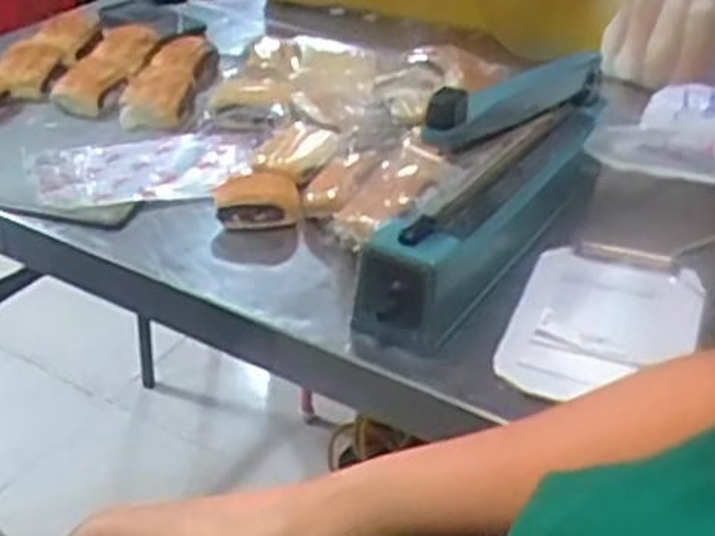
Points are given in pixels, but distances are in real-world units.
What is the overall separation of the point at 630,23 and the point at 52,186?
71.4 cm

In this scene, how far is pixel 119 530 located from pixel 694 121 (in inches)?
33.65

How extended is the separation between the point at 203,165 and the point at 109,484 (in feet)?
2.666

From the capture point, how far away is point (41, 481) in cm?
152.2

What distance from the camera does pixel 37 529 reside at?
4.917ft

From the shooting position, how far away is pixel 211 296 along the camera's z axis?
82.9 cm

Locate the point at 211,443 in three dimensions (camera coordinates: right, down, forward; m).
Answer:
(-0.246, 0.296, 1.576)

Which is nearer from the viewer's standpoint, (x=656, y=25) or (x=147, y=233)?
(x=147, y=233)

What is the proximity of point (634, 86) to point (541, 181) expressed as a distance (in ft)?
1.253

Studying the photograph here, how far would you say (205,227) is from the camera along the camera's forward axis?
0.887 metres

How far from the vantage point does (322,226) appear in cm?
87.0

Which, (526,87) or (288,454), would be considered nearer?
(526,87)

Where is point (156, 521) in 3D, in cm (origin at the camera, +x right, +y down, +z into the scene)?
(-6.8, 8.6, 31.8)

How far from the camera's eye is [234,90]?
3.509 feet

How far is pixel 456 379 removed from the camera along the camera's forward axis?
80.8 cm

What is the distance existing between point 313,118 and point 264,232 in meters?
0.185

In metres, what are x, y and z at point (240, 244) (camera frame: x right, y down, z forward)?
(-0.109, -0.022, 0.873)

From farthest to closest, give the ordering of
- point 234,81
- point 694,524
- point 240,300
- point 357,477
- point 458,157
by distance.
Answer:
point 234,81
point 240,300
point 458,157
point 357,477
point 694,524

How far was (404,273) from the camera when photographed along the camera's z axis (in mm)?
730

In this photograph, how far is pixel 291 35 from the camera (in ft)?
3.876

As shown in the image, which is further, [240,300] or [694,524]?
[240,300]

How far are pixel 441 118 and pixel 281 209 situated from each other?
0.261m

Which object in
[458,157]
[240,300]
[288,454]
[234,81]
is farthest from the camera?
[288,454]
